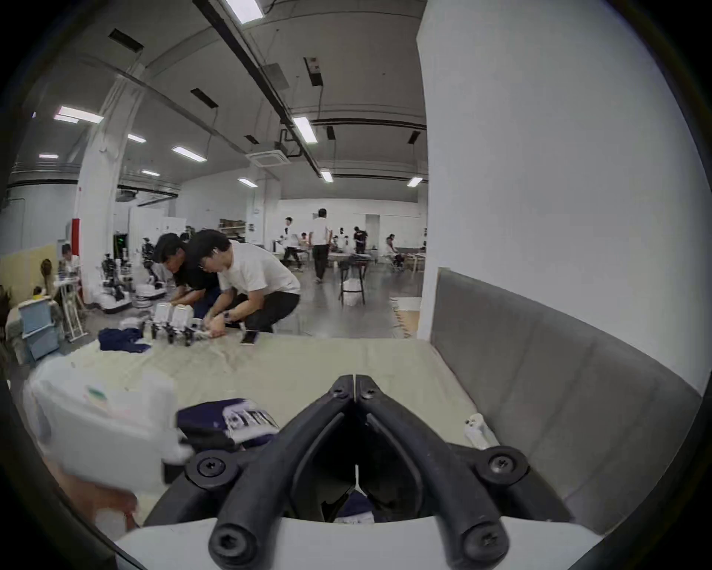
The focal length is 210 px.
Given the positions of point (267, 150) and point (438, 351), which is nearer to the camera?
point (438, 351)

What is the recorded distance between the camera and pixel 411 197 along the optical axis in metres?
7.18

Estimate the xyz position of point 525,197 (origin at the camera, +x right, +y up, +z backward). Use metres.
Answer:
(0.463, 0.240, -0.424)

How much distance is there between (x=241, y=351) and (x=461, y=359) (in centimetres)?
92.1

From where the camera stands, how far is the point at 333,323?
261.7 centimetres

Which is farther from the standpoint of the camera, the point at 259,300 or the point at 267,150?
the point at 267,150

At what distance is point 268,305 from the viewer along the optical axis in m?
1.23

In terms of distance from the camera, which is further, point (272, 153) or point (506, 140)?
point (272, 153)

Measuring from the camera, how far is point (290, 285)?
4.488ft

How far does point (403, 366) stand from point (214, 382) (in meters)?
0.74

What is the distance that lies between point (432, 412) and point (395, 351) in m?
0.41

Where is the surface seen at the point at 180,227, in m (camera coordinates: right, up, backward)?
(-4.837, 1.595, -4.328)

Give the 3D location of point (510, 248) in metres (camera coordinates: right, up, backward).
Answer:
(0.459, 0.111, -0.515)

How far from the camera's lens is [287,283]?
1345mm

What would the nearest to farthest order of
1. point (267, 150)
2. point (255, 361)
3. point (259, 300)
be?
point (255, 361)
point (259, 300)
point (267, 150)

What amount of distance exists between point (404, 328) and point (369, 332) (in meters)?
0.42

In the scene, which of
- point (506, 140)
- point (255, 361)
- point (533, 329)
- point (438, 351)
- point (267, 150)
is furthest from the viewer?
point (267, 150)

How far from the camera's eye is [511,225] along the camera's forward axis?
1.647ft

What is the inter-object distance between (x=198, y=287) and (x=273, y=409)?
1.21 metres

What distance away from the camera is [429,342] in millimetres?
1035

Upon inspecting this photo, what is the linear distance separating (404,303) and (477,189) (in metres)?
2.83

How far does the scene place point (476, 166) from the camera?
2.221 feet

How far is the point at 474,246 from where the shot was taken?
749mm
